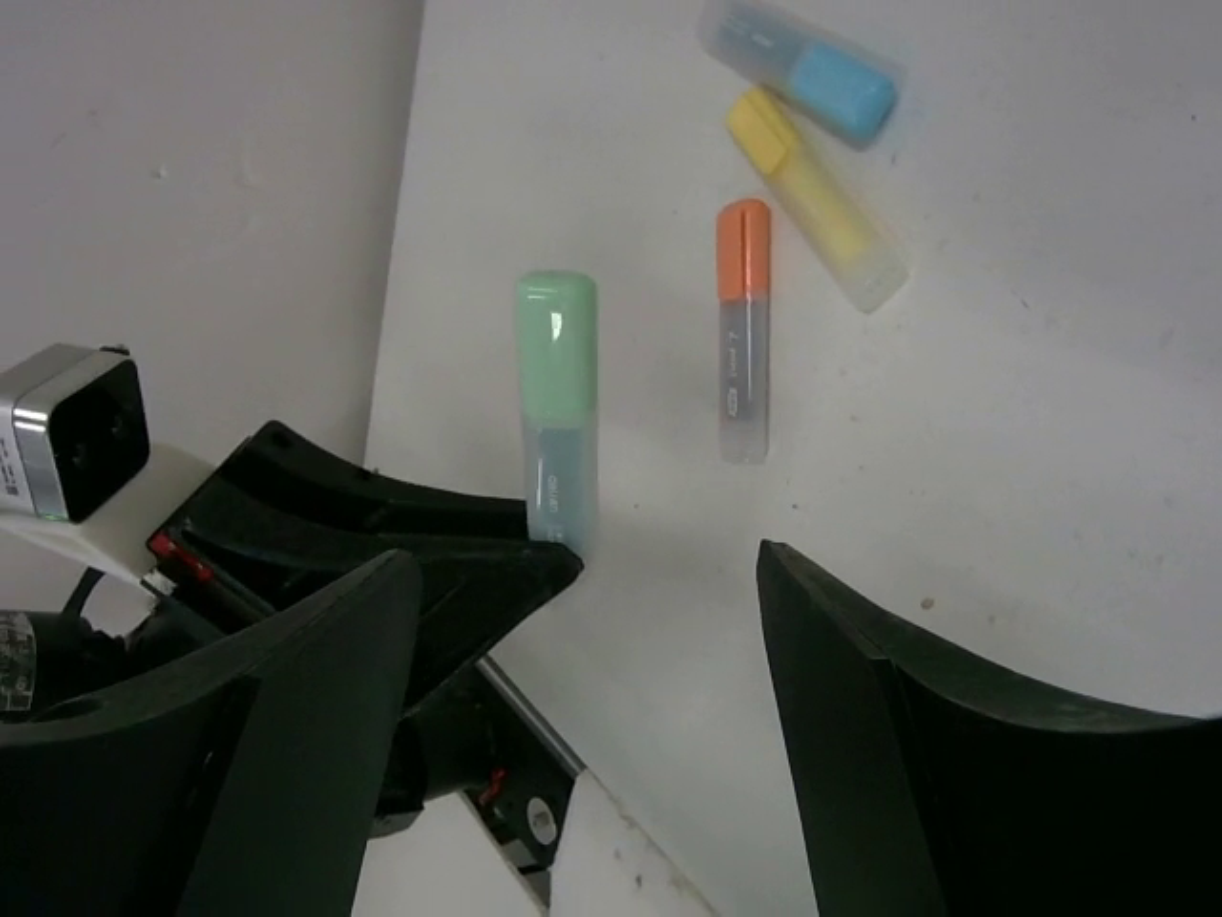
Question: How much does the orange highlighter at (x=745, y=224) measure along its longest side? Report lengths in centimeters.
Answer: 11.8 centimeters.

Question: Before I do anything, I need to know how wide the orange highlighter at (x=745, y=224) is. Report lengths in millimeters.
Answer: 21 millimeters.

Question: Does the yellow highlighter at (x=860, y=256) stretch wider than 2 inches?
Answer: No.

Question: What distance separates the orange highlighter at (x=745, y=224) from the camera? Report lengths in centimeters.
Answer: 33.3 centimeters.

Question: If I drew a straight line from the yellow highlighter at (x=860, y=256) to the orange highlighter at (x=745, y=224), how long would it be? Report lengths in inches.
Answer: 2.2 inches.

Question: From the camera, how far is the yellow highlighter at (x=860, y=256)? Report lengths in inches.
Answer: 11.9 inches.

